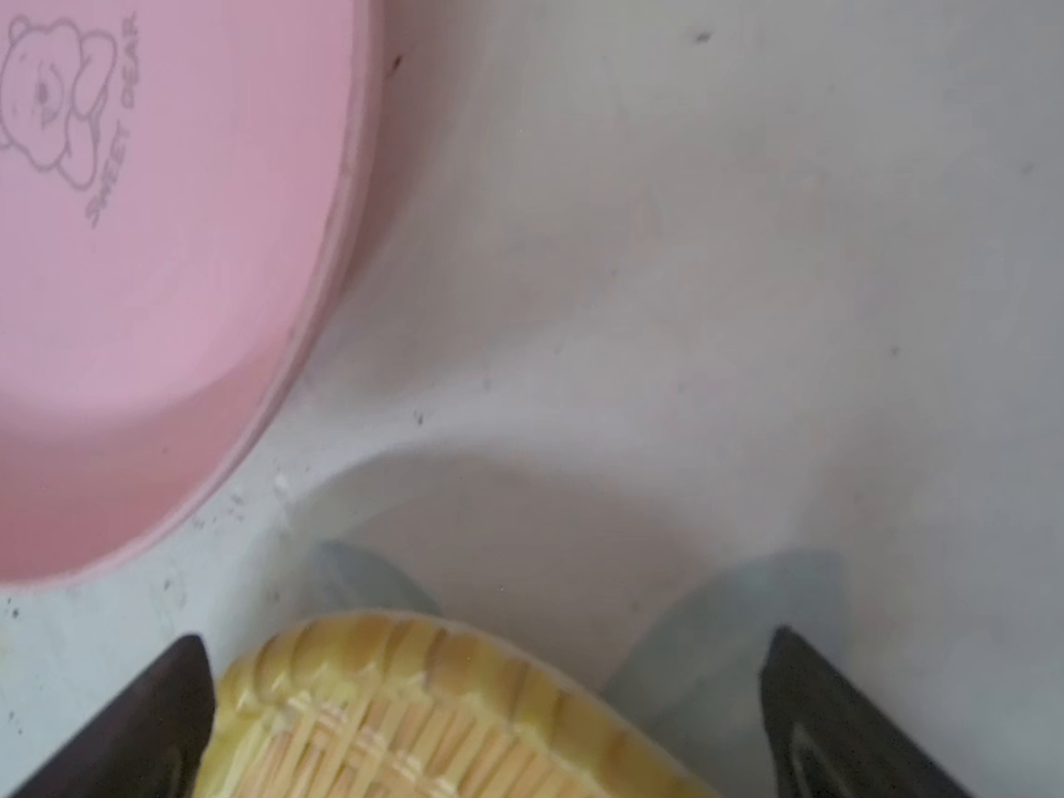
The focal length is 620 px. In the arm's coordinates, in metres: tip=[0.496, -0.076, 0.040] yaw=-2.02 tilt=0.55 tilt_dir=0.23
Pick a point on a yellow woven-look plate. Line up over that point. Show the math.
Yellow woven-look plate: at (388, 725)
Going straight down, the gripper lands at: (477, 669)
Error right in the image ≈ -0.014 m
Error up in the image ≈ -0.011 m
Image right, in the arm's axes = (cos(yaw), sin(yaw)) = (cos(-2.02), sin(-2.02)) = (-0.434, -0.901)
Image up, in the arm's axes = (-sin(yaw), cos(yaw)) = (0.901, -0.434)
Move = error right × image right + error up × image up = -0.014 × (-0.434, -0.901) + (-0.011) × (0.901, -0.434) = (-0.004, 0.017) m
Target = tip + move = (0.496, -0.076) + (-0.004, 0.017) = (0.492, -0.059) m
Distance to move = √((-0.004)² + 0.017²) = 0.017 m
Lined up already (within 0.02 m)? 0.017 < 0.02, so yes
